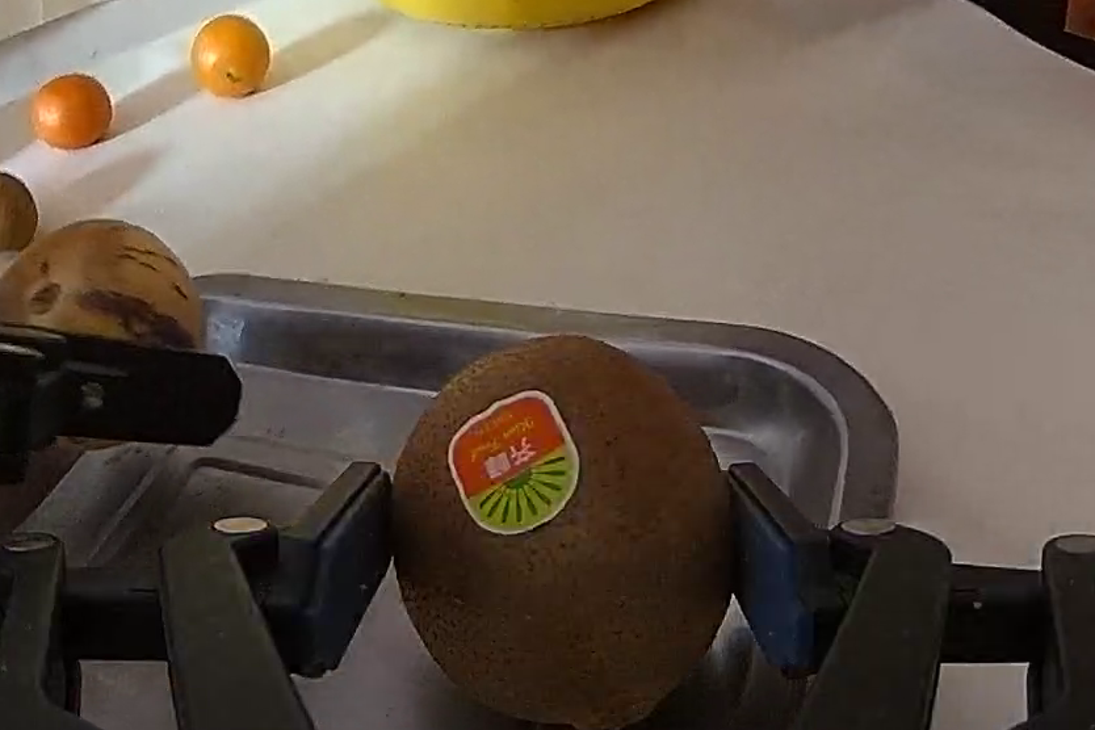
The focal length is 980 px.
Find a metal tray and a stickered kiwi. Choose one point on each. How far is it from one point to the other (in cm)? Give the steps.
Metal tray: pixel (794, 395), depth: about 19.8 cm
Stickered kiwi: pixel (565, 546), depth: about 11.5 cm
Difference across the image: about 4.9 cm
Depth difference = 19.8 - 11.5 = 8.3 cm
Distance = sqrt(difference across the image^2 + depth difference^2) = sqrt(4.9^2 + 8.3^2) = 9.6 cm
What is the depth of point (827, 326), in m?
0.241
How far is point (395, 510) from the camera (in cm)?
12.8
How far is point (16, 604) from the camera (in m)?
0.072
